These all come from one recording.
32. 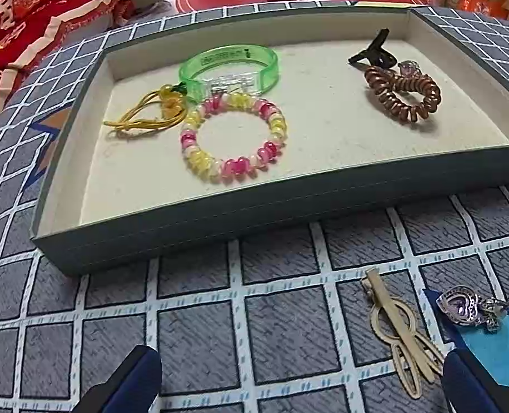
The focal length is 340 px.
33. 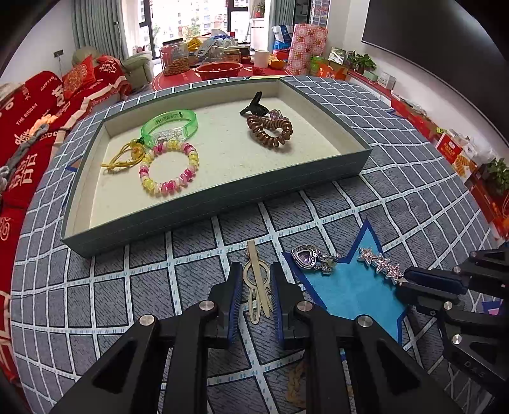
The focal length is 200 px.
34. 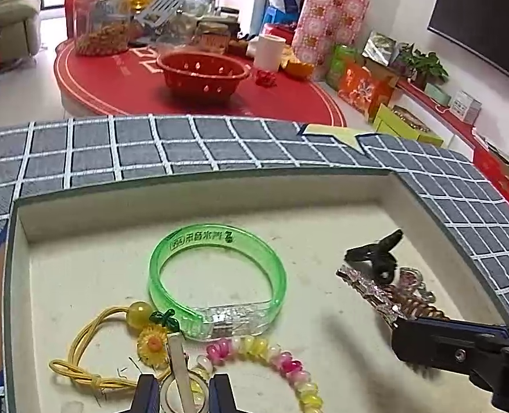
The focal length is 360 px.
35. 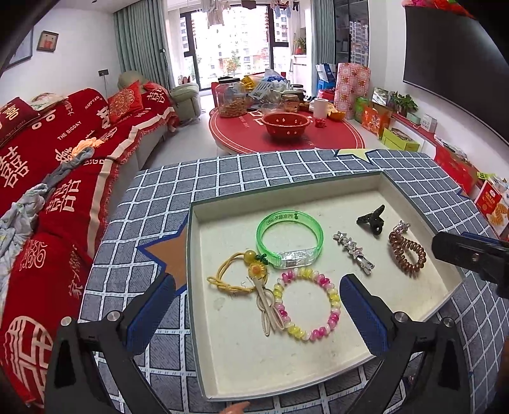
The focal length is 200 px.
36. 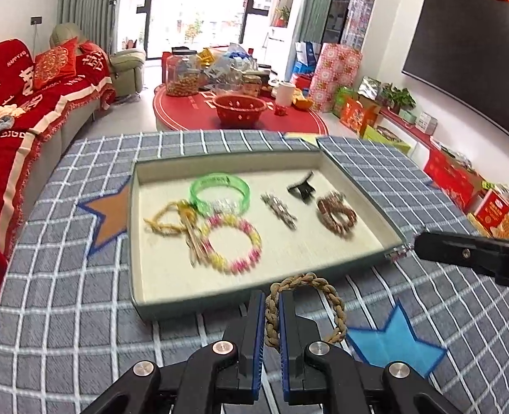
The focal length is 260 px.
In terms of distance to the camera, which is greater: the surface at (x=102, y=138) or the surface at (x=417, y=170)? surface at (x=417, y=170)
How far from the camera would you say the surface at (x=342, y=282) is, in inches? 9.7
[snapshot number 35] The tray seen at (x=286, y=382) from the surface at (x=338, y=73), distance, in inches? 109.8
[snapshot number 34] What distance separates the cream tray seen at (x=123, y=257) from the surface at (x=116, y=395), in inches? 3.3
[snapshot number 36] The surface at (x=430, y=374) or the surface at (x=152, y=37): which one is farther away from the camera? surface at (x=152, y=37)
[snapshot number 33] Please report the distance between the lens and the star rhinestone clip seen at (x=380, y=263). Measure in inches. 5.2
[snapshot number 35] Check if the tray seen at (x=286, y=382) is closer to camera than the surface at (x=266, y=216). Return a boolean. True
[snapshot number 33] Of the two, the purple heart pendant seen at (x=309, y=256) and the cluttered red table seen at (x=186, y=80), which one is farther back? cluttered red table
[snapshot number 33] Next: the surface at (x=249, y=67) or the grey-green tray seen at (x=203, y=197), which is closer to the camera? grey-green tray seen at (x=203, y=197)
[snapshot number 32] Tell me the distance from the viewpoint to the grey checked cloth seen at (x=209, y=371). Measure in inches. 4.8
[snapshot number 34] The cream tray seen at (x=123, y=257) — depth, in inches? 7.7
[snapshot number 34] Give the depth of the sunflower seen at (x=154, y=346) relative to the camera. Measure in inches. 5.8
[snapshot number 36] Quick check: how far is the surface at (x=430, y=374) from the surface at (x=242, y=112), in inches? 30.3
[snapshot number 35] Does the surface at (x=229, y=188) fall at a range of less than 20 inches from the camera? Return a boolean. True
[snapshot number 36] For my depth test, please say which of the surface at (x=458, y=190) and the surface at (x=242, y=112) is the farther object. surface at (x=458, y=190)
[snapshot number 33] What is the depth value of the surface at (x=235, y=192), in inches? 5.4
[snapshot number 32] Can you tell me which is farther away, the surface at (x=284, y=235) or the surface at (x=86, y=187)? surface at (x=86, y=187)
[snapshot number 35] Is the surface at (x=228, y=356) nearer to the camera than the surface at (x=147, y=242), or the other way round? surface at (x=228, y=356)
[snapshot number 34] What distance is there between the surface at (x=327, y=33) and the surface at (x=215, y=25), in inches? 64.5
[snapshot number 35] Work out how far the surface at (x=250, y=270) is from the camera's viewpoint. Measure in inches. 7.5
